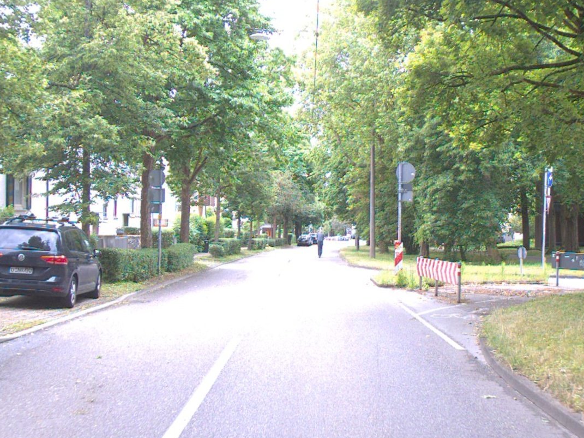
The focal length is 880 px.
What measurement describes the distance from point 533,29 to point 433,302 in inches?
251

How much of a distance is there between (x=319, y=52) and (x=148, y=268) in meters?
28.0

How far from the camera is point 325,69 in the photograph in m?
49.7

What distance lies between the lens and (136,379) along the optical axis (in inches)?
366

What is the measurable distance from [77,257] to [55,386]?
9.37 meters

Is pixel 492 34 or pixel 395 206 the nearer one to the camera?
pixel 492 34

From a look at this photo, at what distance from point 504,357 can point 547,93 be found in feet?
49.0

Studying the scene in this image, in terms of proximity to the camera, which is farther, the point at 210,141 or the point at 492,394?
the point at 210,141

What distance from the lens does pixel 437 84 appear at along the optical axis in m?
22.5

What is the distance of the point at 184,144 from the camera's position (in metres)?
32.6

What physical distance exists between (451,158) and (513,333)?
100 feet

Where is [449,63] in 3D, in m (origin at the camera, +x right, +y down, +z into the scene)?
(3.81, -3.61, 21.29)

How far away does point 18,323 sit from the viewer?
14.9m

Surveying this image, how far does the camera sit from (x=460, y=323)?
1574 centimetres

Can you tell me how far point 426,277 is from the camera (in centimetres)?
2707

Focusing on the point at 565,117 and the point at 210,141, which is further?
the point at 210,141

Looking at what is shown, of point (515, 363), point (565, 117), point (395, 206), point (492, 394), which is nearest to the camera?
point (492, 394)

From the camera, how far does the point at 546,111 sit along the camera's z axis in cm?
2423

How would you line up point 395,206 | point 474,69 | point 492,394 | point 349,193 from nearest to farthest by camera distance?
1. point 492,394
2. point 474,69
3. point 395,206
4. point 349,193

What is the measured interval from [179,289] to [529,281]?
38.3 ft

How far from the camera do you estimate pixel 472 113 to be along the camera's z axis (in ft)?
79.5

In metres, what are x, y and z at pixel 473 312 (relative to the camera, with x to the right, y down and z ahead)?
(3.85, 1.88, 18.46)

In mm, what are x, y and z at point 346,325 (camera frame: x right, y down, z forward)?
(949, 1758, 15233)
